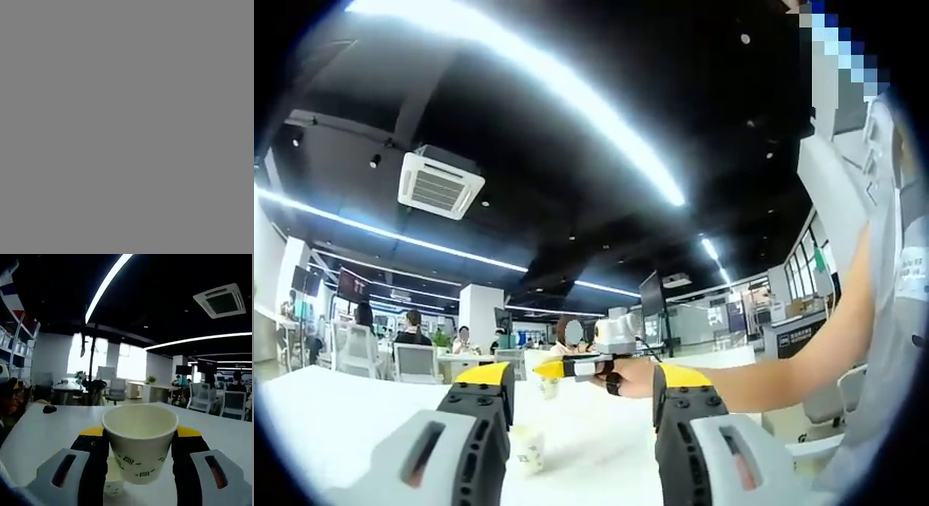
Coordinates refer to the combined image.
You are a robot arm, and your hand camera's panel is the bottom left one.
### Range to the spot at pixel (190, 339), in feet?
10.9

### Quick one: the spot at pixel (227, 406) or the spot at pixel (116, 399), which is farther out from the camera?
spot at pixel (116, 399)

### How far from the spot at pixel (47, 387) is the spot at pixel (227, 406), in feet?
12.8

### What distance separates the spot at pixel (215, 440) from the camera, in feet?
1.0

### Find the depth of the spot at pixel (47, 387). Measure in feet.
7.9

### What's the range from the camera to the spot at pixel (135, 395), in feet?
16.8

